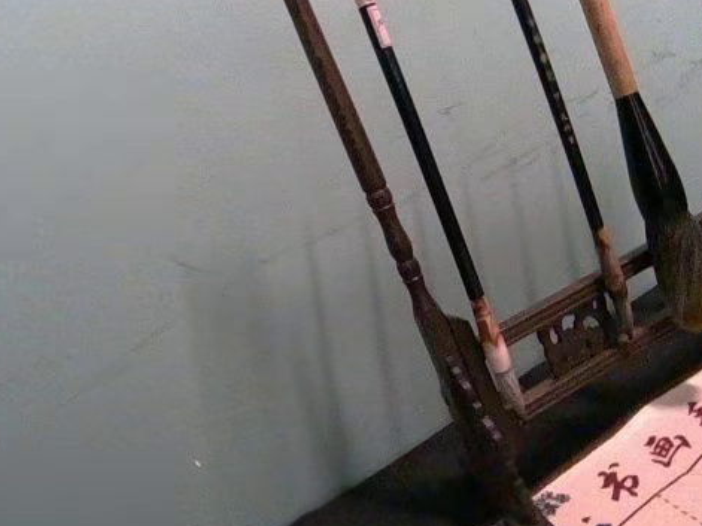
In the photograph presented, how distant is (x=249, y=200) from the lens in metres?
0.305

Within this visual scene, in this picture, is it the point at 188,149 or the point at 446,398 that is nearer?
the point at 446,398

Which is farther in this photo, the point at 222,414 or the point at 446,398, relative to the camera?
the point at 222,414

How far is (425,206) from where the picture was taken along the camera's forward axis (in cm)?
33.0

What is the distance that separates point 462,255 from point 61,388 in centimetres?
20.3

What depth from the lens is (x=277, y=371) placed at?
321 mm

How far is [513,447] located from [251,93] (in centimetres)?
20.9

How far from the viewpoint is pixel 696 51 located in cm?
39.9

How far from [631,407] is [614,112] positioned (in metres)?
0.196

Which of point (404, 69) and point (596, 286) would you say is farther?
point (404, 69)

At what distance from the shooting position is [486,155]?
340 mm

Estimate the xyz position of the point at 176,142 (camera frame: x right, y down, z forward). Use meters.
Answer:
(-0.087, -0.060, 0.292)

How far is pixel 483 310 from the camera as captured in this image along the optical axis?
9.54 inches

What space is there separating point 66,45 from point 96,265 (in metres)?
0.106

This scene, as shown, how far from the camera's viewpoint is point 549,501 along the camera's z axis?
0.243 m

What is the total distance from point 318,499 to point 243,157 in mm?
191

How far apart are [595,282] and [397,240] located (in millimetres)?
101

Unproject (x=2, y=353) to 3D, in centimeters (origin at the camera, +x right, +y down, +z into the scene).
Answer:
(-16.5, 4.3, 28.3)

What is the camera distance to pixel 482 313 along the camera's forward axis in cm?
24.2

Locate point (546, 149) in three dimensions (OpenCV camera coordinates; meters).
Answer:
(0.119, -0.069, 0.350)

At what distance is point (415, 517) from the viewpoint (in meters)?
0.273
